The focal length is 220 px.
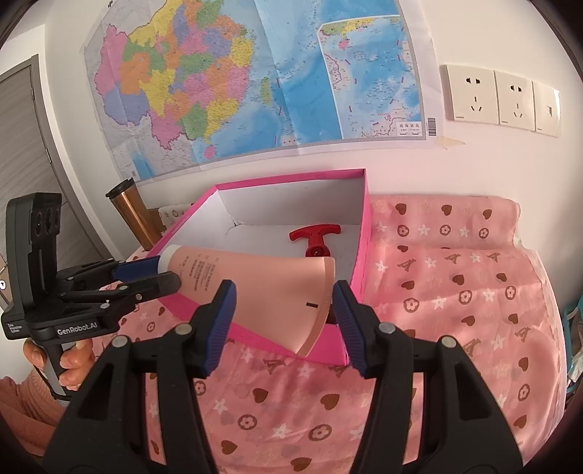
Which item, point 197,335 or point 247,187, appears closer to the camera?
point 197,335

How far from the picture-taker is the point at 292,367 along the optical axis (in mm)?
215

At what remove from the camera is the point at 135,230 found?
49.5cm

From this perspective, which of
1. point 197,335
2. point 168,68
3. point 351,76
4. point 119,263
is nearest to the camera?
point 197,335

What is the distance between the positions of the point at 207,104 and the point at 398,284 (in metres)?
0.44

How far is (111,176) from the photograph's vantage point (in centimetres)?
69.5

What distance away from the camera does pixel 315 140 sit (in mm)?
336

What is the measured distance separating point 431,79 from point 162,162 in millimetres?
606

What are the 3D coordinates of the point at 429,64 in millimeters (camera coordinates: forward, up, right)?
(189, 220, 197)

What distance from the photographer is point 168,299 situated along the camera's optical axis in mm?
260

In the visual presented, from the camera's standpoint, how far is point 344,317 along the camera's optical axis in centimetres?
9.0

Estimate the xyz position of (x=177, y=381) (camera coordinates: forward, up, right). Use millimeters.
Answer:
(48, -44, -30)

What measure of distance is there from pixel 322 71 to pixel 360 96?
0.217 ft

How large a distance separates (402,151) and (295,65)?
0.673 feet

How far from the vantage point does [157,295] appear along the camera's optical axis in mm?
149

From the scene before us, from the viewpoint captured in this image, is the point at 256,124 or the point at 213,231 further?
the point at 213,231

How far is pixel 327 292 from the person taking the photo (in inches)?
4.80

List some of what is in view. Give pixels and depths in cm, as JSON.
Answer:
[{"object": "pink patterned cloth", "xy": [456, 292], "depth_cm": 21.2}, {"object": "copper flask", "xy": [131, 215], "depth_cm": 47.1}, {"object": "map", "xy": [255, 80], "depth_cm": 30.5}]
